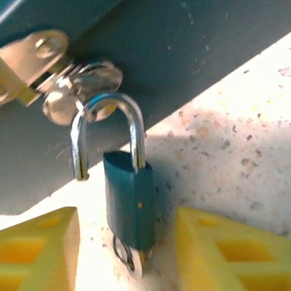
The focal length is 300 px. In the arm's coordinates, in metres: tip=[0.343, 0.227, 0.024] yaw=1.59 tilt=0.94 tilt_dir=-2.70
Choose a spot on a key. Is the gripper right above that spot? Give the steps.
Key: pixel (133, 259)
Where the gripper would land: (126, 222)
Offset right in the picture ~ 0.000 m
Offset up in the picture ~ -0.011 m
Picture right, in the arm's axes = (cos(yaw), sin(yaw)) = (cos(1.59), sin(1.59)) = (-0.019, 1.000)
Picture up, in the arm's axes = (-sin(yaw), cos(yaw)) = (-1.000, -0.019)
Move = offset right * picture right + offset up * picture up = 0.000 * (-0.019, 1.000) + (-0.011) * (-1.000, -0.019) = (0.011, 0.000) m
Target = tip + move = (0.343, 0.227) + (0.011, 0.000) = (0.354, 0.227) m
Length of the move = sqrt(0.011**2 + 0.000**2) = 0.011 m
Lined up (within 0.02 m)? 0.011 < 0.02, so yes
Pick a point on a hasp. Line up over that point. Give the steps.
Hasp: pixel (19, 67)
Where the gripper would land: (126, 222)
Offset right in the picture ~ 0.005 m (measured parallel to the ground, though from here the point appears left of the landing spot)
Offset up in the picture ~ 0.029 m
Picture right, in the arm's axes = (cos(yaw), sin(yaw)) = (cos(1.59), sin(1.59)) = (-0.019, 1.000)
Picture up, in the arm's axes = (-sin(yaw), cos(yaw)) = (-1.000, -0.019)
Move = offset right * picture right + offset up * picture up = 0.005 * (-0.019, 1.000) + 0.029 * (-1.000, -0.019) = (-0.029, 0.004) m
Target = tip + move = (0.343, 0.227) + (-0.029, 0.004) = (0.314, 0.231) m
Length of the move = sqrt((-0.029)**2 + 0.004**2) = 0.029 m
Lined up already (within 0.02 m)? 0.029 >= 0.02, so no
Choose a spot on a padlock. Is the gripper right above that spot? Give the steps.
Padlock: pixel (129, 192)
Where the gripper would land: (126, 222)
Offset right in the picture ~ 0.008 m
Offset up in the picture ~ 0.008 m
Picture right, in the arm's axes = (cos(yaw), sin(yaw)) = (cos(1.59), sin(1.59)) = (-0.019, 1.000)
Picture up, in the arm's axes = (-sin(yaw), cos(yaw)) = (-1.000, -0.019)
Move = offset right * picture right + offset up * picture up = 0.008 * (-0.019, 1.000) + 0.008 * (-1.000, -0.019) = (-0.008, 0.008) m
Target = tip + move = (0.343, 0.227) + (-0.008, 0.008) = (0.335, 0.235) m
Length of the move = sqrt((-0.008)**2 + 0.008**2) = 0.011 m
Lined up (within 0.02 m)? 0.011 < 0.02, so yes
